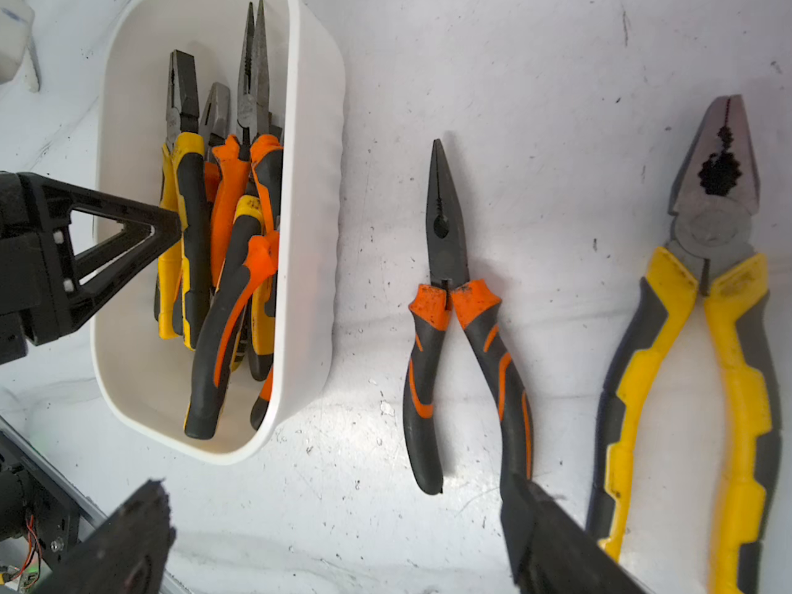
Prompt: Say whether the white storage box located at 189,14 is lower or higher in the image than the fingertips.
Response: Higher

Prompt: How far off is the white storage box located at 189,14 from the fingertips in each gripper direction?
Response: Left by 95 millimeters, then up by 104 millimeters, then forward by 233 millimeters

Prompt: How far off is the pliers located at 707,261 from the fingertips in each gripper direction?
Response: Right by 131 millimeters, then up by 24 millimeters, then forward by 72 millimeters

